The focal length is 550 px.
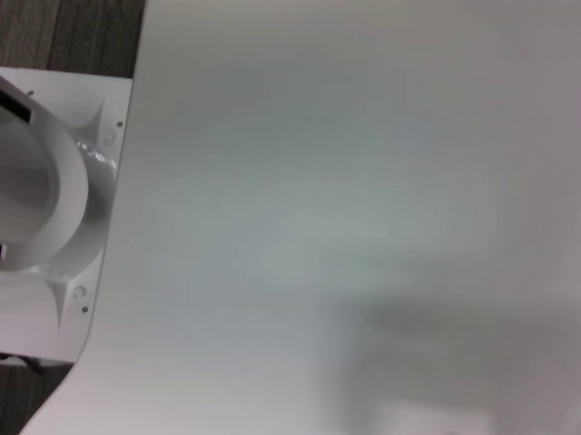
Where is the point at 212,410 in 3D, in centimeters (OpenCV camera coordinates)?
(-3.1, 7.2, 20.7)

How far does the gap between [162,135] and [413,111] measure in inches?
4.07

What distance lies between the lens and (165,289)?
0.217 m

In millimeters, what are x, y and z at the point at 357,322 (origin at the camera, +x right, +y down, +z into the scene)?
(23, 40, 210)

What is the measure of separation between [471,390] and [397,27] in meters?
0.147

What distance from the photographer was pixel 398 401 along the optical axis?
0.204 m

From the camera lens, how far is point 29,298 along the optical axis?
0.731 metres

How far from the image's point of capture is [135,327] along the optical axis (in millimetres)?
215

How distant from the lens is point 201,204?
222mm

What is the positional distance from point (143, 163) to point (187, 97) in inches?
1.30

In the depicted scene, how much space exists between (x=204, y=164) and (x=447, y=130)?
0.099 meters

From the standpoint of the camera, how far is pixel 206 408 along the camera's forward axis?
20.7 cm

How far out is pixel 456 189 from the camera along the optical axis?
0.217 metres

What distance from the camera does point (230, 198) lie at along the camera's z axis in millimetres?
222

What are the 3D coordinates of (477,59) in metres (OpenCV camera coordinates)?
(0.073, -0.065, 0.225)

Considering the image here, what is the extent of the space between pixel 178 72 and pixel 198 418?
13.9 centimetres

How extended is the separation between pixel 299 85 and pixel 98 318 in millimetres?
123

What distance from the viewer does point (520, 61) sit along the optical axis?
22.4 centimetres
